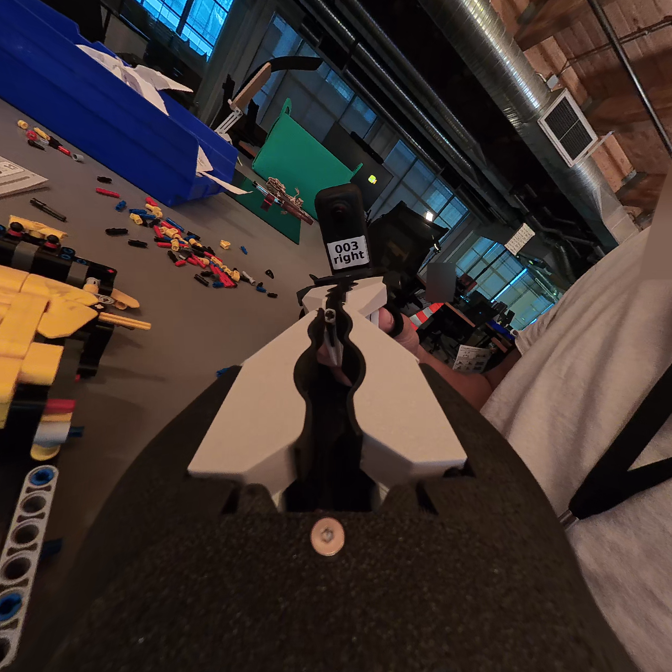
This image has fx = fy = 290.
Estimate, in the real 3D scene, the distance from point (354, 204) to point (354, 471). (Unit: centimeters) Straight line: 23.0 centimeters.
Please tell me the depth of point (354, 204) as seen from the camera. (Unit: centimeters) The camera is 26.9 centimeters from point (354, 204).
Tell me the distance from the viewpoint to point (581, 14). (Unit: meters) Around 2.369 meters.
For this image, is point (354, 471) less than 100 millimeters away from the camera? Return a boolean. false
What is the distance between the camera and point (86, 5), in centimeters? Around 99.9 centimeters.
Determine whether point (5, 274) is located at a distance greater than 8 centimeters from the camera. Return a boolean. true
